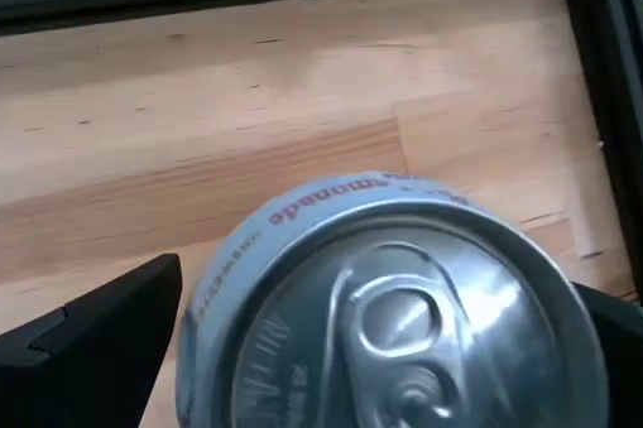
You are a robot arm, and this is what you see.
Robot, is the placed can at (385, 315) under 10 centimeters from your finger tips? yep
